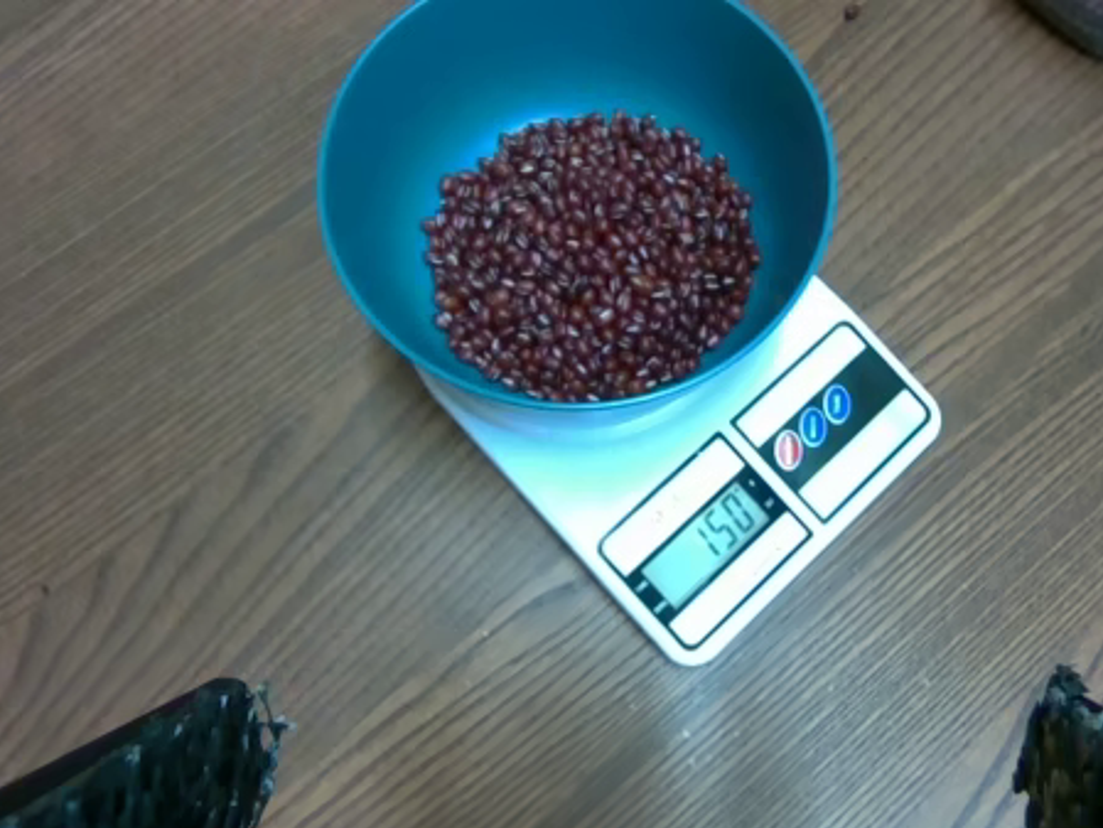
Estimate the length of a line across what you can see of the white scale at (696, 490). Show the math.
Real size ≈ 15.0 cm
Edges: (555, 530), (824, 285)
Apparent size = √((824 - 555)² + (530 - 285)²) = 364 px
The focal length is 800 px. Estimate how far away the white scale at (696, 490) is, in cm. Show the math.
Depth = focal length · real size / apparent size = 800 · 15.0 / 364 = 33.0 cm
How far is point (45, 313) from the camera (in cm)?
34.3
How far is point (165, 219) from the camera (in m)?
0.357
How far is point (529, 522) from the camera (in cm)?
32.6
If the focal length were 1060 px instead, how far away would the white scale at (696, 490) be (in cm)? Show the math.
Depth = focal length · real size / apparent size = 1060 · 15.0 / 364 = 43.7 cm
